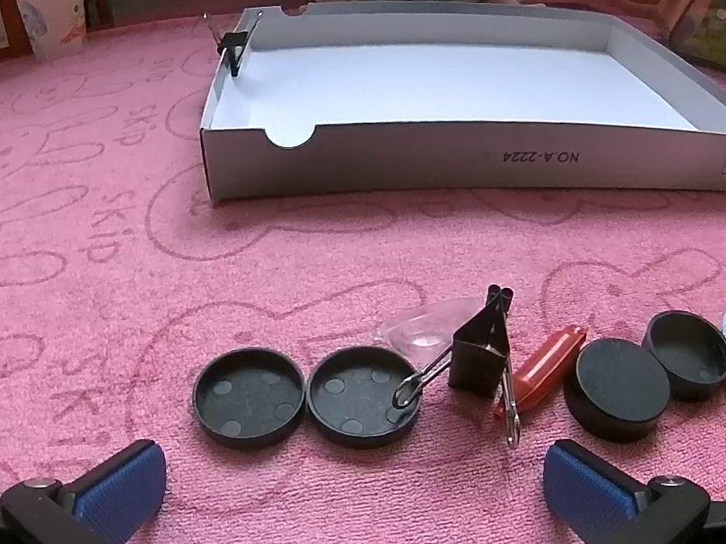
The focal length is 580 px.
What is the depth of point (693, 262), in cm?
22.7
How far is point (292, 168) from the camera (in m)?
0.244
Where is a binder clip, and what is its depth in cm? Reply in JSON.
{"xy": [475, 362], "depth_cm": 16.2}
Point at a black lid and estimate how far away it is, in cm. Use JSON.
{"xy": [250, 394], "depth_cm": 17.3}
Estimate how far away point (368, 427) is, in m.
0.164
